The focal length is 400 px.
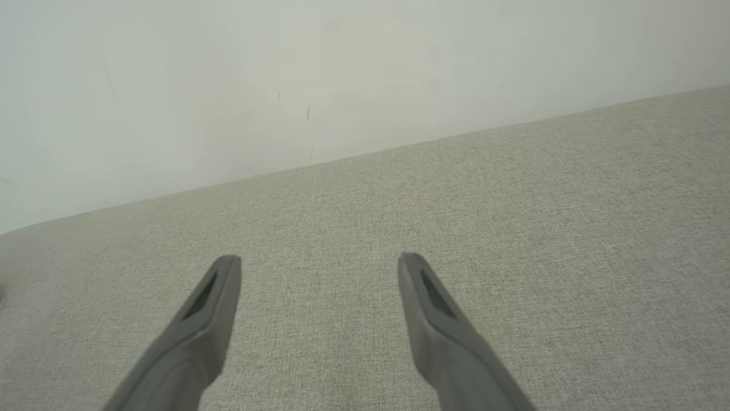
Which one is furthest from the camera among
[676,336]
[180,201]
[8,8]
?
[8,8]

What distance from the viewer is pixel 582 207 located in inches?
10.84

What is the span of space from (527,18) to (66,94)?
63.0 cm

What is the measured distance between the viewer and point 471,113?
55.9cm

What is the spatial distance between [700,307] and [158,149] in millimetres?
635

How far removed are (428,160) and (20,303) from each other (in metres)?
0.390

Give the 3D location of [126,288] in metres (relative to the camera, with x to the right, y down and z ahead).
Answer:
(-0.192, 0.067, 0.300)

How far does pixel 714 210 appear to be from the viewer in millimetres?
251

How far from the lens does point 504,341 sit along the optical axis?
205 millimetres

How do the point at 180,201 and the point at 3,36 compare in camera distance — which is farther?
the point at 3,36

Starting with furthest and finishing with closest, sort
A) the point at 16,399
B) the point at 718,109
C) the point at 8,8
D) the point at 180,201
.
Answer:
the point at 8,8 > the point at 180,201 > the point at 718,109 > the point at 16,399

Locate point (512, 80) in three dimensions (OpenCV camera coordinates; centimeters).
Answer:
(18.8, -16.0, 53.2)

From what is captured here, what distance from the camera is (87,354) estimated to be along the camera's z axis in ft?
0.818

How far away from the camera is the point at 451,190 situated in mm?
319

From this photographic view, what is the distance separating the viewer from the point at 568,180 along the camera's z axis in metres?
0.302

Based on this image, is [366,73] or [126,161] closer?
[366,73]

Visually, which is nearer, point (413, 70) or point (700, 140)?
point (700, 140)

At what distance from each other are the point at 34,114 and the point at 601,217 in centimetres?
73.1

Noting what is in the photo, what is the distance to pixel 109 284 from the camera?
0.309 meters

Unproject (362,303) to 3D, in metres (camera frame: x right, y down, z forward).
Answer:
(-0.002, 0.060, 0.240)

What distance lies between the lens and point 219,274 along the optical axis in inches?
3.65

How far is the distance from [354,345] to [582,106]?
48.8cm

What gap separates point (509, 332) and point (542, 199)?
117 millimetres
